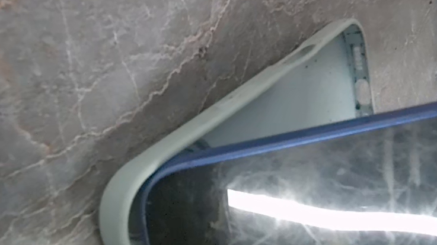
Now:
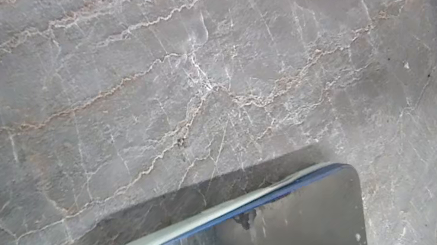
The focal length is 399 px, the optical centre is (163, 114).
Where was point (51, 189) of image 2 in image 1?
[22, 112]
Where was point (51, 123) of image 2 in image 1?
[23, 1]
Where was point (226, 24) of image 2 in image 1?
out of view
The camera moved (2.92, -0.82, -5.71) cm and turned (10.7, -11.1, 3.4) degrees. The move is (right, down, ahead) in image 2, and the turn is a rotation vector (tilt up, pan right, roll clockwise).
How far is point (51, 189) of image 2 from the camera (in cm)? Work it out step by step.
Match in image 1: (22, 112)
Lens distortion: small, but non-square pixels can throw off triangulation
Depth by eye ≈ 15.2 cm
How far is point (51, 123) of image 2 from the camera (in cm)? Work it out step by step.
Match in image 1: (23, 1)
Lens distortion: small, but non-square pixels can throw off triangulation
Depth by eye ≈ 15.5 cm
